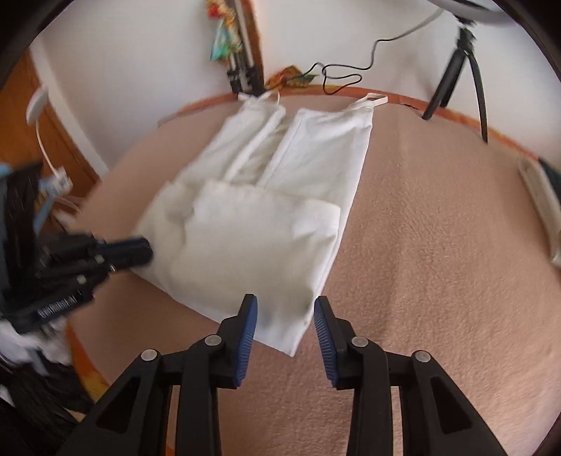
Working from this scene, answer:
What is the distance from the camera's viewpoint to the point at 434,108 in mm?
247

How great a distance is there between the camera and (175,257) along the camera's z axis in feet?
0.53

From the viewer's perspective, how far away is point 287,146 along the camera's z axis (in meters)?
0.22

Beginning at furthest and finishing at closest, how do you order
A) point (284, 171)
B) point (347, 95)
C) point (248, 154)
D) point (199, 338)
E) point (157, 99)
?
point (157, 99) > point (347, 95) > point (248, 154) > point (284, 171) > point (199, 338)

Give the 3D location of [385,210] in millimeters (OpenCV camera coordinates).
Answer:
(91, -31, 181)

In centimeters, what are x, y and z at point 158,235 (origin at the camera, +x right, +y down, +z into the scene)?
(-11.9, -0.8, 17.7)

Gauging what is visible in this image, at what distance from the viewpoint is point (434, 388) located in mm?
49

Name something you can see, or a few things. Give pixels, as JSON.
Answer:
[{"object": "black cable", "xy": [345, 79]}]

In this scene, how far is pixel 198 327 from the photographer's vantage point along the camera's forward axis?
0.473 feet

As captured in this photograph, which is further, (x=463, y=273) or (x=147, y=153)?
(x=147, y=153)

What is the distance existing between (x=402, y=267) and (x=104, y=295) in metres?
0.30

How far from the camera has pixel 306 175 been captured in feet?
0.66

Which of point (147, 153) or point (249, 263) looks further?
point (147, 153)

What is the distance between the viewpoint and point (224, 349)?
0.07 meters

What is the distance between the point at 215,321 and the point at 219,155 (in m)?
0.20

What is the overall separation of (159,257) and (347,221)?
16.7cm

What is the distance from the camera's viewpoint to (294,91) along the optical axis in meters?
0.38

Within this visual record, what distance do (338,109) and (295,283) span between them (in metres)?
0.30
